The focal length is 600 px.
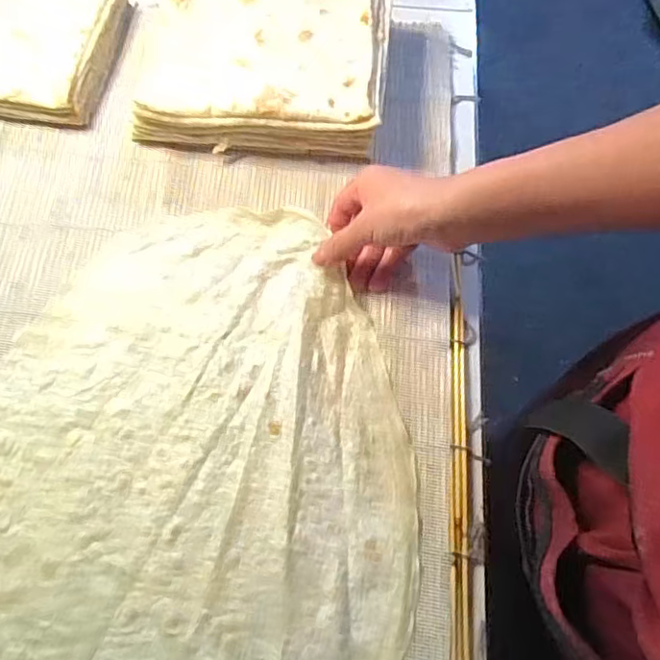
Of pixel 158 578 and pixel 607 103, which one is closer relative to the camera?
pixel 158 578

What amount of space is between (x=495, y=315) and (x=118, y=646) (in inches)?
47.39

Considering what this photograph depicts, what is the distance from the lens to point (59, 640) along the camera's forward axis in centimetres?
42.1

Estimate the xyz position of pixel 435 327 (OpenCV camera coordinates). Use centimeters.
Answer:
(8.8, -0.4, 50.2)

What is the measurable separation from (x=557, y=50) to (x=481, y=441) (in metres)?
1.724

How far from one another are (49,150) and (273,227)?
0.777 feet

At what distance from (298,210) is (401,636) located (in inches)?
13.06

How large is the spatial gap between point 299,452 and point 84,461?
0.163 metres

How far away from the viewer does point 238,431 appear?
466 mm

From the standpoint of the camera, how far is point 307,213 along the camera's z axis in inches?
20.23

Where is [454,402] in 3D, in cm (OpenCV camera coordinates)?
(9.9, 5.6, 48.4)

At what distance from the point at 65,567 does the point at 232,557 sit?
0.390 feet

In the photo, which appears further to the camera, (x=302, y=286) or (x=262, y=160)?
(x=262, y=160)

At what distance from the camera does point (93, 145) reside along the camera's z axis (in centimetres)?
55.3

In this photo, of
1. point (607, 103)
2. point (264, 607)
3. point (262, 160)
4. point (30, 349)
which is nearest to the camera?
point (264, 607)

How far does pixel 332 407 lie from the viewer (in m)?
0.476

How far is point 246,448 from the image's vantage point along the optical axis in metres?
0.460

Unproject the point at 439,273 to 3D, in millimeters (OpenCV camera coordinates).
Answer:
(94, -50, 515)

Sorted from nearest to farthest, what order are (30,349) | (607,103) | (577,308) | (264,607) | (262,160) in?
(264,607) < (30,349) < (262,160) < (577,308) < (607,103)

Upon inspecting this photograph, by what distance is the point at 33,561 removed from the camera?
43.6cm

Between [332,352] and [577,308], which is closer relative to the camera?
[332,352]

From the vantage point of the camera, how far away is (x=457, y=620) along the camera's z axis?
1.418ft

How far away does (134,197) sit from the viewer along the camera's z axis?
1.754 ft
